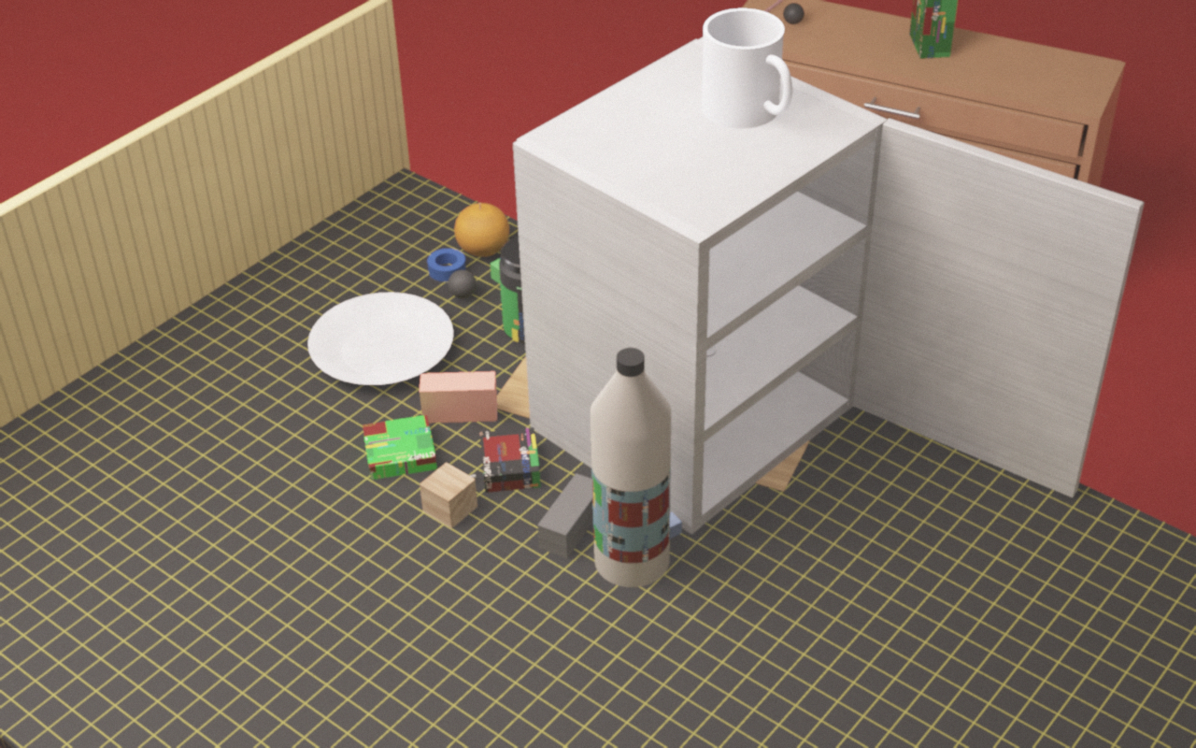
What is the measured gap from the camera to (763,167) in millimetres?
1834

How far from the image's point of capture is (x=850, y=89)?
328.7cm

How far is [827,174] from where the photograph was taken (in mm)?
1986

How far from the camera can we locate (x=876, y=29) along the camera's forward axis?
3374 millimetres

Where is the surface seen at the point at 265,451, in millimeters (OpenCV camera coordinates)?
(-420, 97, 2134)

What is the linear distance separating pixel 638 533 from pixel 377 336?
1.910ft

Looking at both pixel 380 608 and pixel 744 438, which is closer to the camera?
pixel 380 608

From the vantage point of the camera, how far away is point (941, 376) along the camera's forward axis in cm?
205.6

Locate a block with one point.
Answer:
[567, 518]

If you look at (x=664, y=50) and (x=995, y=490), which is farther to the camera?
(x=664, y=50)

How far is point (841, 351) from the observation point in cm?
212.3

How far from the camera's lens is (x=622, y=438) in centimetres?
179.7

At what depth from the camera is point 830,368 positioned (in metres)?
2.155

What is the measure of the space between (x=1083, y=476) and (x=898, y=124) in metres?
1.359

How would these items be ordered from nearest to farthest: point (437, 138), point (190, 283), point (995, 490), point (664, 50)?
point (995, 490)
point (190, 283)
point (437, 138)
point (664, 50)

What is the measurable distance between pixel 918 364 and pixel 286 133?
0.947 meters

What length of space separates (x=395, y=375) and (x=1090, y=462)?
4.764 ft

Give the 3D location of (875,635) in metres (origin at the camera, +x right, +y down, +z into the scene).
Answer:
(0.310, 0.292, 1.886)
